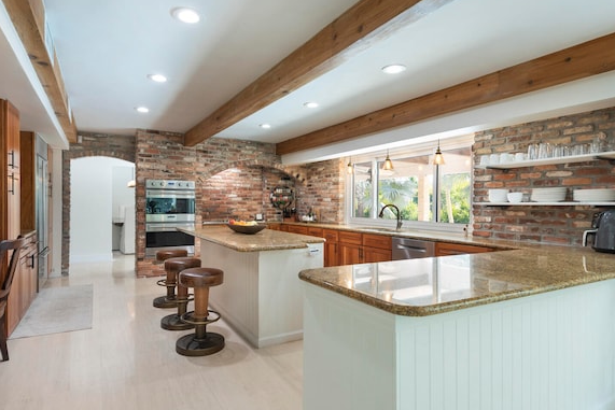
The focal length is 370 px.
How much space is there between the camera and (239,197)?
748 centimetres

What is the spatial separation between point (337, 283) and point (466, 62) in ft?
7.64

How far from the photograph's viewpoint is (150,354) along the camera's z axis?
302 centimetres

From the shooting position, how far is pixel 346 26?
7.34ft

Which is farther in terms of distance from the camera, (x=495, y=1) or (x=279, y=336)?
(x=279, y=336)

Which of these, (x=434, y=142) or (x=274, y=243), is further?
(x=434, y=142)

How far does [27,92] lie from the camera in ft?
9.80

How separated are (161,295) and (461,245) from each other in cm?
377

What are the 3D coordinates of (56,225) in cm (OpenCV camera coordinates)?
(-420, 34, 613)

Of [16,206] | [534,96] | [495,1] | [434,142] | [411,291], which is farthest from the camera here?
[434,142]

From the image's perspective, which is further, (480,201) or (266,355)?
(480,201)

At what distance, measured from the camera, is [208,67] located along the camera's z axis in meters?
3.18

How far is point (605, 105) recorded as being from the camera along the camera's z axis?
9.03 feet

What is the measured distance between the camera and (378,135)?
15.4 ft

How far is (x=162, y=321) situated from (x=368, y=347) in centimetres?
289

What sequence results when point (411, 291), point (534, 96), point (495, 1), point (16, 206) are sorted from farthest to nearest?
point (16, 206) > point (534, 96) > point (495, 1) > point (411, 291)

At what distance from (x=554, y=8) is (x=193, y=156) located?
5.49m

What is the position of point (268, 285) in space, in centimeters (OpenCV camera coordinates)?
(-34, 71, 326)

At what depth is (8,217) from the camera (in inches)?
128

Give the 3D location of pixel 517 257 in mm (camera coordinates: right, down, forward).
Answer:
(1391, 349, 2442)

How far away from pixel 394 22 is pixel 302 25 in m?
0.74

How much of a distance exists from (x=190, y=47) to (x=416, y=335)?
2.55 meters

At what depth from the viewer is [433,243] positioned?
4006 millimetres
